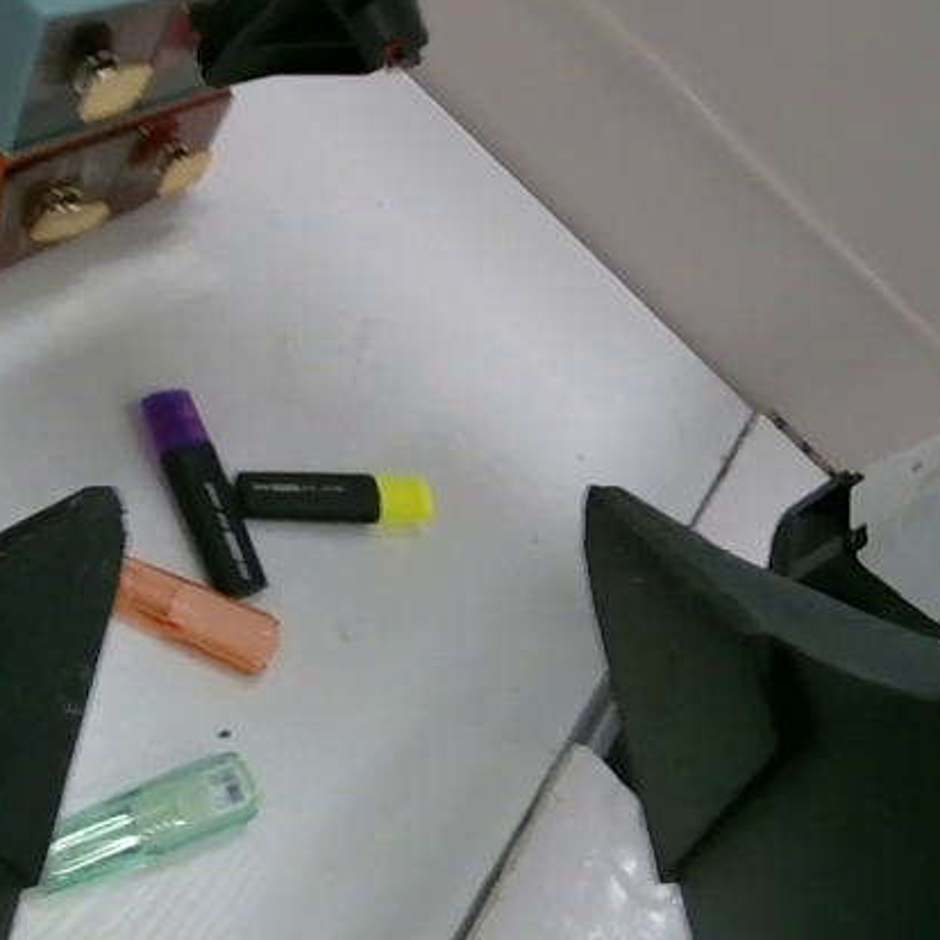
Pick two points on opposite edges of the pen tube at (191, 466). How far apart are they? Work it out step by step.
Physical size ~ 10.5 cm
Opposite edges: (162, 393), (244, 598)
Apparent size = sqrt((244 - 162)**2 + (598 - 393)**2) = 221 px
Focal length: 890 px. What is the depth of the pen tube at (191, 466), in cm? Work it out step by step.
Depth = focal length * physical size / apparent size = 890 * 10.5 / 221 = 42.3 cm
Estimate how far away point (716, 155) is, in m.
0.678
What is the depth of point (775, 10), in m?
0.620
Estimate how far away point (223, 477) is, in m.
0.413
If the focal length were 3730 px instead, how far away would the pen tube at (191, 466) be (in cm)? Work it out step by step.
Depth = focal length * physical size / apparent size = 3730 * 10.5 / 221 = 177.2 cm
